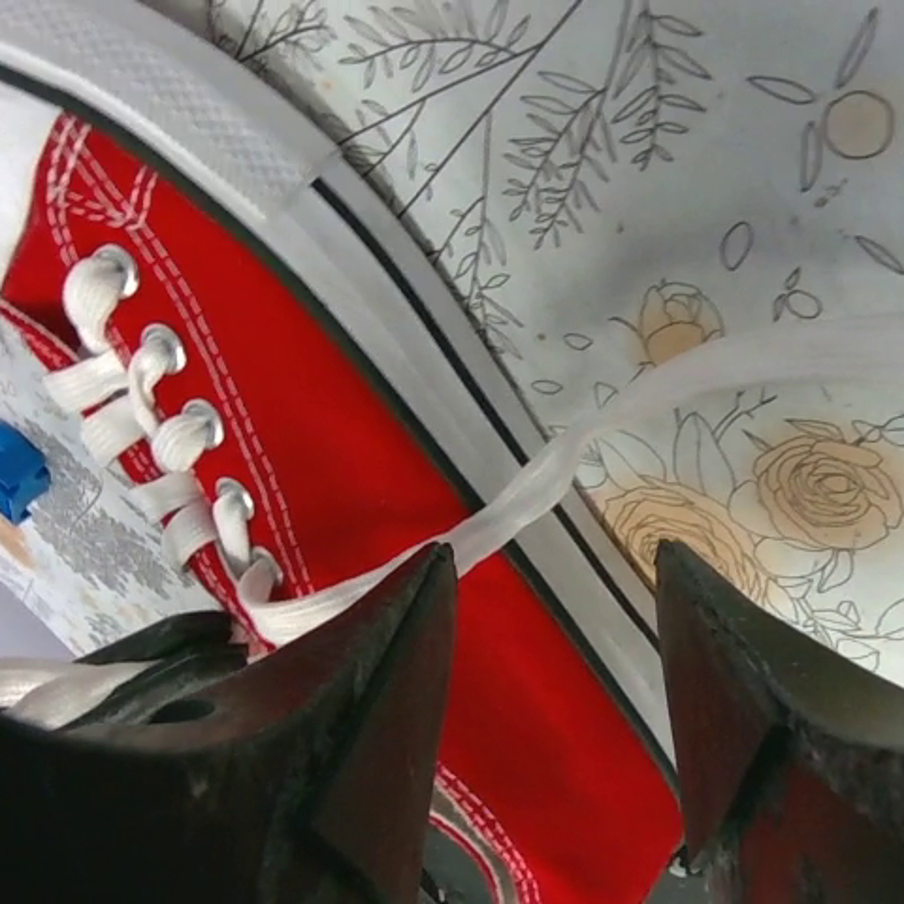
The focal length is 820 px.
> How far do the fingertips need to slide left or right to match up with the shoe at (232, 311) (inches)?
Just about 2 inches left.
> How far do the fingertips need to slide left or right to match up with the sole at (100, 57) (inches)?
Just about 3 inches left.
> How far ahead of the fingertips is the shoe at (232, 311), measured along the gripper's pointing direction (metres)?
About 0.03 metres.
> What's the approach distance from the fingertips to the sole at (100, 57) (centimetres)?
6 centimetres from the fingertips.
